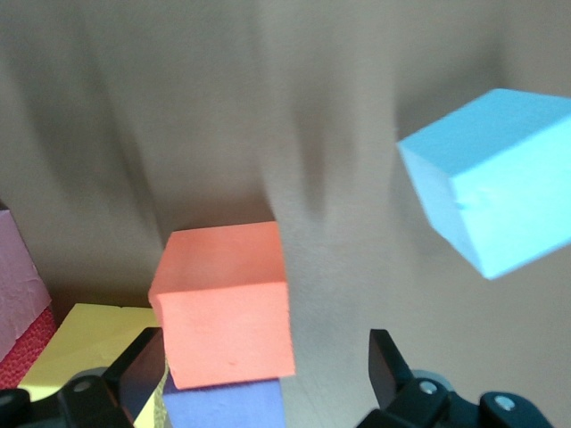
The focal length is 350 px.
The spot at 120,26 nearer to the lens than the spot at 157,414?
yes
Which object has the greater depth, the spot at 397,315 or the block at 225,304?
the spot at 397,315
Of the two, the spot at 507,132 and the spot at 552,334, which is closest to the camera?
the spot at 507,132
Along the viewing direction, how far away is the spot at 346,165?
19.4 cm
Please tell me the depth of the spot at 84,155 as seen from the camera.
17.7 cm
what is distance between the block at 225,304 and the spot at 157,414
9.2 cm
